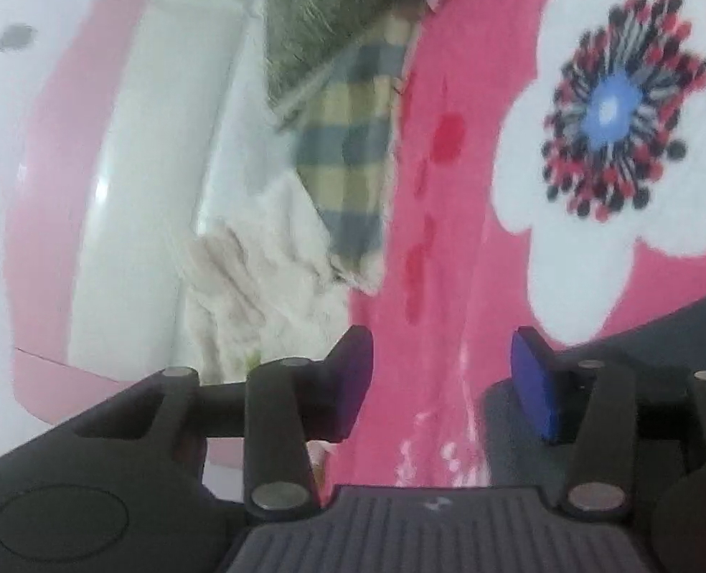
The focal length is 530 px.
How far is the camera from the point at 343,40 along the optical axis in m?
0.653

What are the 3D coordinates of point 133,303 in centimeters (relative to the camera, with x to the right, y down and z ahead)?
(-36.6, 3.6, 84.7)

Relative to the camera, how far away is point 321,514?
0.061m

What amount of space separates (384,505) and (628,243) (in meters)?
0.230

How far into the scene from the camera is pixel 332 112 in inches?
26.68

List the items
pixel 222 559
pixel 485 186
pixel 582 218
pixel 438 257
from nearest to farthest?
pixel 222 559 → pixel 582 218 → pixel 485 186 → pixel 438 257

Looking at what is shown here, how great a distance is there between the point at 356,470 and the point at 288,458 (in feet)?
1.696

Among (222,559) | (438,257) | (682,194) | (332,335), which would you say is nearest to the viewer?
(222,559)

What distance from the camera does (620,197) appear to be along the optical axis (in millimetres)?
252

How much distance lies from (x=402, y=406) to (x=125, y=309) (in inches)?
22.11

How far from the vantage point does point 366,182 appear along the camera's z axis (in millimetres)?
631

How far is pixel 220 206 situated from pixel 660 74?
687 mm

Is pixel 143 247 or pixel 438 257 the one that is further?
pixel 143 247

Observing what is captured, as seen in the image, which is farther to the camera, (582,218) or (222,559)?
(582,218)

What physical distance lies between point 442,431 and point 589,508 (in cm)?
36.2

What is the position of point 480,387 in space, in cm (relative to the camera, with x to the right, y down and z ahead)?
(8.7, 7.2, 36.7)

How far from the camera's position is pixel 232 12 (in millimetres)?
812

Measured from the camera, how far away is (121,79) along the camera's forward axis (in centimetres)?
81.9

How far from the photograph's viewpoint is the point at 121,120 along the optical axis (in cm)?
81.4

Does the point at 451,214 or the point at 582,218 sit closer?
the point at 582,218

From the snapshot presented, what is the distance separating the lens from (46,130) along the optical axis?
32.29 inches

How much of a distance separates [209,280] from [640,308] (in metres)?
0.595

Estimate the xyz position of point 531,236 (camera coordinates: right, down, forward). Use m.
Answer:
(0.115, -0.032, 0.333)
